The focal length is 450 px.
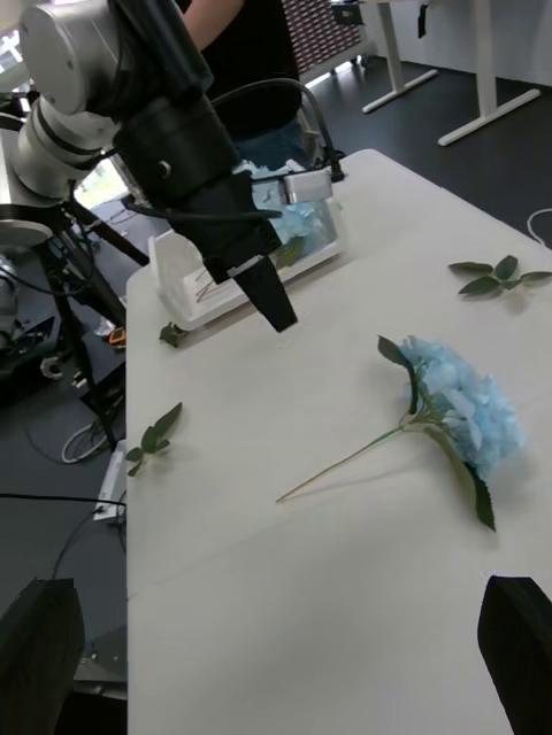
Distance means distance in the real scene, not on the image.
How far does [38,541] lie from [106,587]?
1.522ft

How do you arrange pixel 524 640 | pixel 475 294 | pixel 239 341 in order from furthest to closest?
1. pixel 239 341
2. pixel 475 294
3. pixel 524 640

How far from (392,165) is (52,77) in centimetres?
88.5

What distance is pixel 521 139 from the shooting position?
2323 mm

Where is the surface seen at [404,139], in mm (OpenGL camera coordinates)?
(855, 1473, -2870)

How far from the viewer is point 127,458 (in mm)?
722

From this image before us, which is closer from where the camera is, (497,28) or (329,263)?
(329,263)

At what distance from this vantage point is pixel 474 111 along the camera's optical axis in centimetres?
273.0

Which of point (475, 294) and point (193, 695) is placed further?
point (475, 294)

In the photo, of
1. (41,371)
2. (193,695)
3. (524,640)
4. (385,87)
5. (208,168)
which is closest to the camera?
(524,640)

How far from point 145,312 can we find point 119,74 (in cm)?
76.4

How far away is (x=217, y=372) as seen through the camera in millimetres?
787

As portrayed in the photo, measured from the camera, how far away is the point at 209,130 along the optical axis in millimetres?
346

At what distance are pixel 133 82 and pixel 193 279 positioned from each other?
2.359ft

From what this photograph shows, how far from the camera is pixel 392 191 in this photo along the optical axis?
962mm

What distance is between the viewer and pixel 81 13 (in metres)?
0.301

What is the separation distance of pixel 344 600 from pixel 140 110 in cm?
47.3

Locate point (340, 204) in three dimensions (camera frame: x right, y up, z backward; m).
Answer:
(0.159, 0.370, -1.015)

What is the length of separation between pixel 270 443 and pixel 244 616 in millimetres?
221

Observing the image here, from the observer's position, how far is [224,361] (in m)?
0.803

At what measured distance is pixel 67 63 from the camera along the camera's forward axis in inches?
11.93

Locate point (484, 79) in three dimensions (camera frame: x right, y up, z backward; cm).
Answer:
(117.1, 158.6, -244.3)

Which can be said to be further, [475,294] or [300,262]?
[300,262]
